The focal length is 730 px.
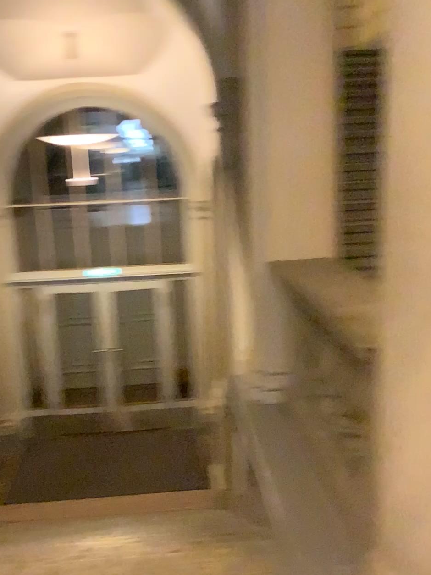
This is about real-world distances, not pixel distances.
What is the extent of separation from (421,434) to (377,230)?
578 millimetres

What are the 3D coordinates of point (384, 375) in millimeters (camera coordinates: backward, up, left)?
(-2058, -248, -473)

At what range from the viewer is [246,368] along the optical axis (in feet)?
15.2

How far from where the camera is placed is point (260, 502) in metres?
3.43

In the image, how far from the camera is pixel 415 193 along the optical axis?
1935 millimetres

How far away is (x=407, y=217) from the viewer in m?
1.95

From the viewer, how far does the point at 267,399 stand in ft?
14.1

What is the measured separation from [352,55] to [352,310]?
2.59 ft

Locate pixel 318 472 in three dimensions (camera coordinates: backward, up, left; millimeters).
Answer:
(-3086, -784, -439)

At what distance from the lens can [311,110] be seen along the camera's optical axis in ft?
14.1

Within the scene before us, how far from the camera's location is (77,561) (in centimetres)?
274

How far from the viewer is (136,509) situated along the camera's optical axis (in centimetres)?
449

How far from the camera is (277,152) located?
4.33 metres

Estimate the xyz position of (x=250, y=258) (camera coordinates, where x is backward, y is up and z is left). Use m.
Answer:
(-4.46, 0.17, -0.21)
